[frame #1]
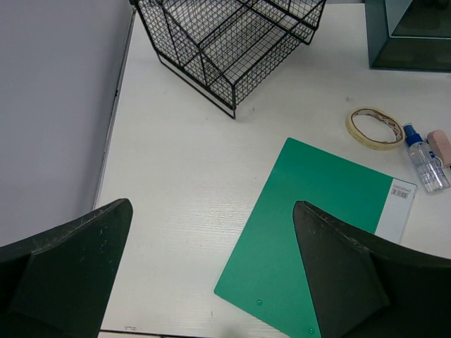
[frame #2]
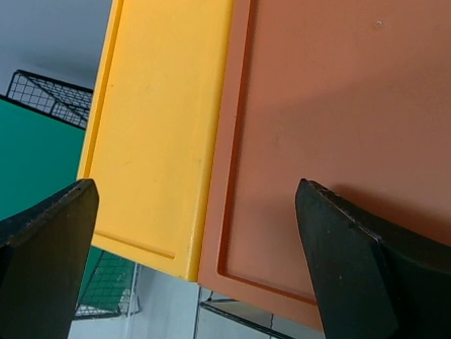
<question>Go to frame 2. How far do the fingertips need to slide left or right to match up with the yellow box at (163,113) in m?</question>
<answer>0.021 meters left.</answer>
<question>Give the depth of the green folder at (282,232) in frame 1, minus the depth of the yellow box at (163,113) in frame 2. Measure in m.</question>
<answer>0.219 meters.</answer>
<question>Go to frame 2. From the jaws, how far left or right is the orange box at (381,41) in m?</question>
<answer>0.070 meters right.</answer>
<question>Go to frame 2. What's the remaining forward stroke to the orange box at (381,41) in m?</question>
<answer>0.041 meters.</answer>
